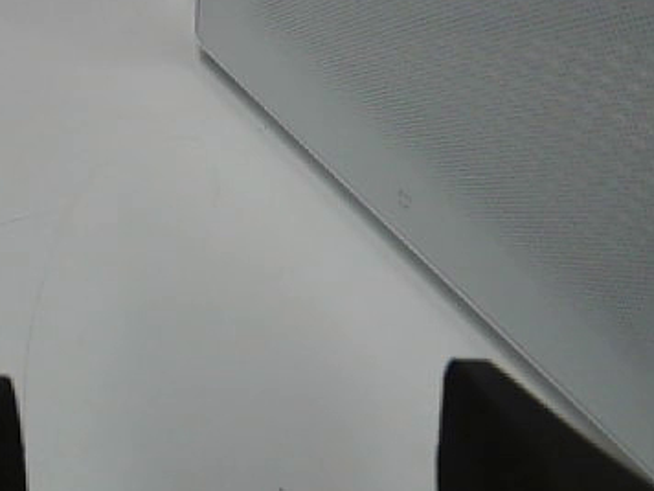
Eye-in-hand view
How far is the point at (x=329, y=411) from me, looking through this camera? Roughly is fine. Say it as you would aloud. fifteen inches
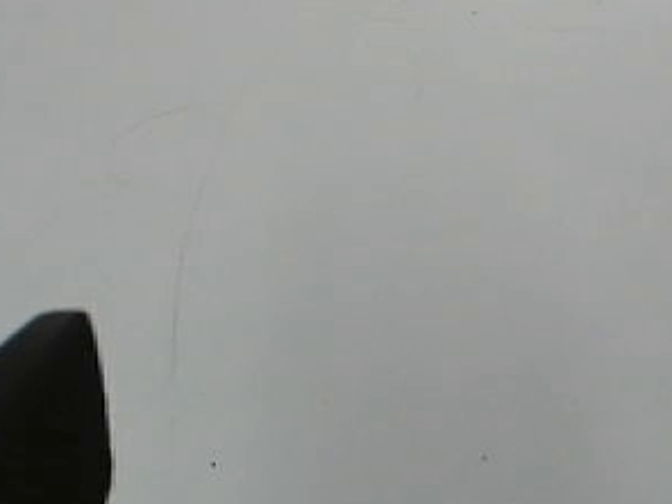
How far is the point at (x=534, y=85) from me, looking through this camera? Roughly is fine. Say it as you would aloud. seventeen inches
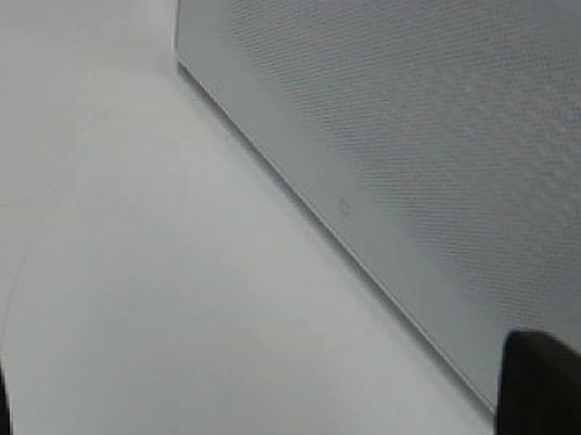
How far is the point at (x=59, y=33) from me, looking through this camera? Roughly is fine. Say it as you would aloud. twenty-two inches
